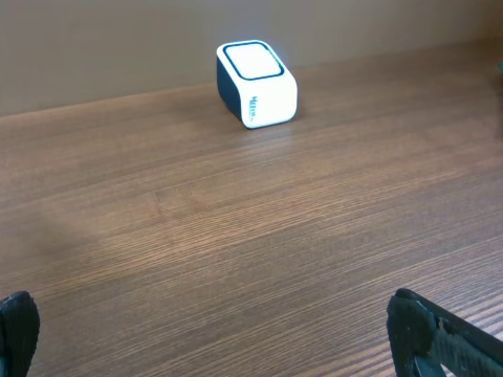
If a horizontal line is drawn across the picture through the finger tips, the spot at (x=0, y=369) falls below it.
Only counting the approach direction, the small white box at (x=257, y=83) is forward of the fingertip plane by 40.7 cm.
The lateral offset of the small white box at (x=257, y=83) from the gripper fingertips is 5.6 cm right.
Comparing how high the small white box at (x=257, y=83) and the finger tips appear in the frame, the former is higher.
